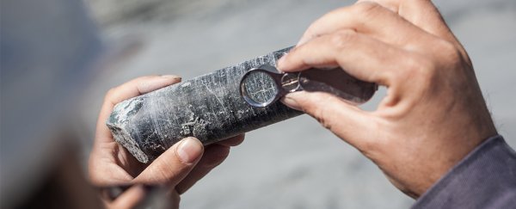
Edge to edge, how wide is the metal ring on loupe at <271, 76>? ~2.6cm.
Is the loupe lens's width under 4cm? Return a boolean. True
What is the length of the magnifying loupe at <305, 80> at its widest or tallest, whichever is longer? ~7.9cm.
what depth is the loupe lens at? ~69.1cm.
